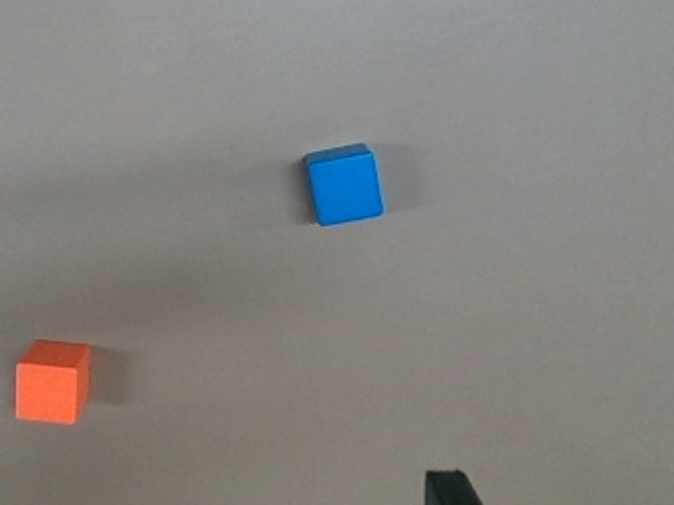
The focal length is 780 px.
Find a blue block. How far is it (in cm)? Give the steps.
Pixel: (344, 172)
Opposite edges: (337, 148), (352, 221)
Size in the image = sqrt((352 - 337)^2 + (221 - 148)^2) = 75 px
True size: about 5.8 cm
Distance = focal length * true size / size in the image = 780 * 5.8 / 75 = 60.3 cm
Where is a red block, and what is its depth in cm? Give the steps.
Pixel: (51, 370)
Opposite edges: (53, 342), (53, 421)
Size in the image = 421 - 342 = 79 px
True size: about 6.5 cm
Distance = focal length * true size / size in the image = 780 * 6.5 / 79 = 64.2 cm
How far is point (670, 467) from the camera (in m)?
0.68
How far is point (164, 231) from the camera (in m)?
0.65
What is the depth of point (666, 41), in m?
0.60
